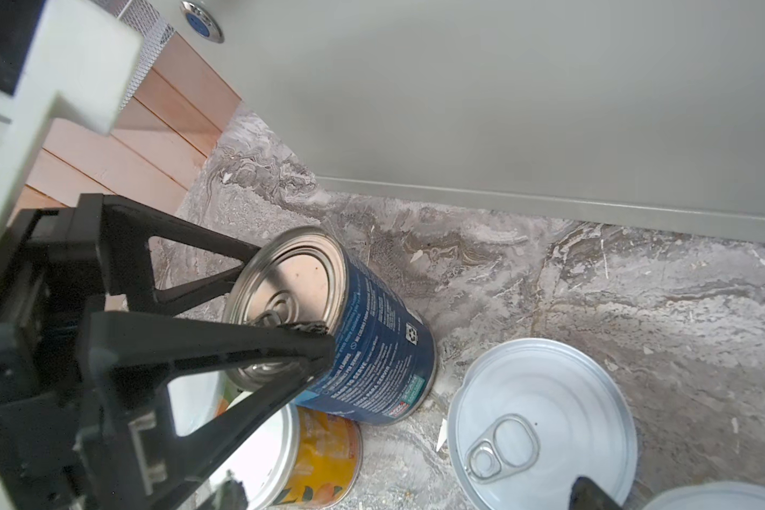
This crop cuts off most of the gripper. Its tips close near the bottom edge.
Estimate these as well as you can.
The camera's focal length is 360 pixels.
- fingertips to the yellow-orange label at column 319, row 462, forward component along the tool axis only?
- About 8.8 centimetres
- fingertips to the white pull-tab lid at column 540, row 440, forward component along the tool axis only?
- About 4.5 centimetres
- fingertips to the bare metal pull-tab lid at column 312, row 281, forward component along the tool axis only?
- About 10.1 centimetres
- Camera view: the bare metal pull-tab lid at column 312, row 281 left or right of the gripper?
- Left
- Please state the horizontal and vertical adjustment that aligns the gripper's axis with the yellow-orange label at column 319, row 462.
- 4.7 centimetres left, 9.4 centimetres down
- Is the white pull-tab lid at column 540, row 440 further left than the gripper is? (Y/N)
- N
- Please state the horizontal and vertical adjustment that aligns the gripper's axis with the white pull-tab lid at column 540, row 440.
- 5.8 centimetres right, 3.1 centimetres down
